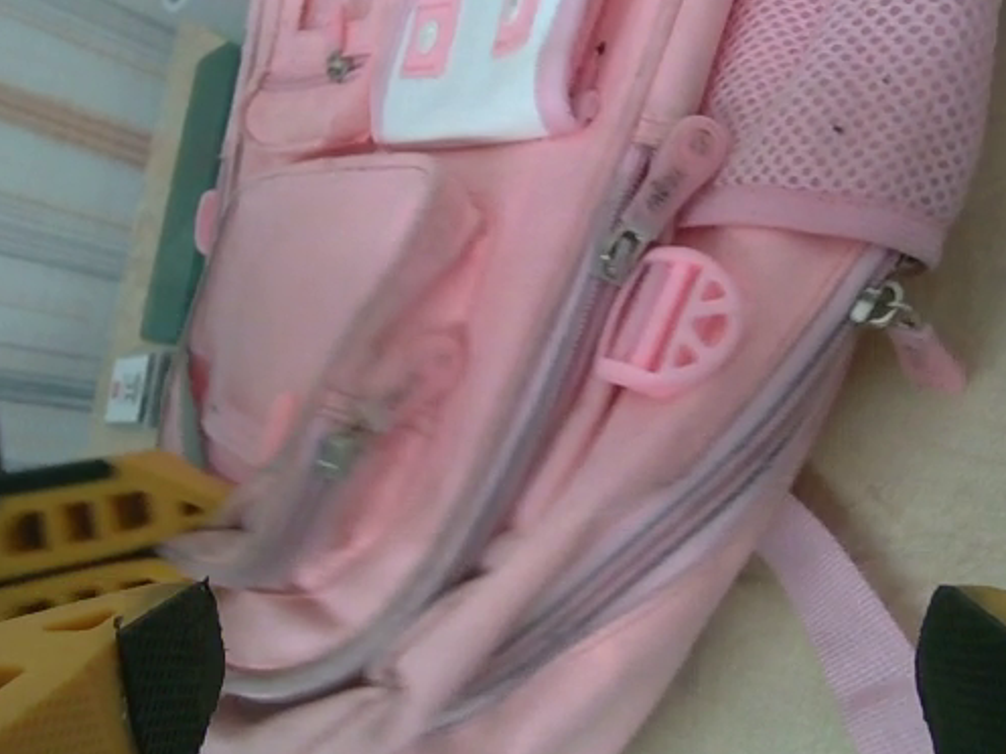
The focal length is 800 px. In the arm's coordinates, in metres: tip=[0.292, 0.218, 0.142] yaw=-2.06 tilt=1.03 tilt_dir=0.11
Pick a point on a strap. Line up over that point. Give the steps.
Strap: pixel (840, 633)
Where the gripper would land: (950, 617)
Offset right in the picture ≈ -0.025 m
Offset up in the picture ≈ -0.003 m
Picture right, in the arm's axes = (cos(yaw), sin(yaw)) = (cos(-2.06), sin(-2.06)) = (-0.470, -0.883)
Picture up, in the arm's axes = (-sin(yaw), cos(yaw)) = (0.883, -0.470)
Move = offset right × picture right + offset up × picture up = -0.025 × (-0.470, -0.883) + (-0.003) × (0.883, -0.470) = (0.009, 0.023) m
New position = tip + move = (0.292, 0.218) + (0.009, 0.023) = (0.301, 0.241) m
Distance to move = √(0.009² + 0.023²) = 0.025 m
Lined up already (within 0.02 m)? 0.025 ≥ 0.02, so no
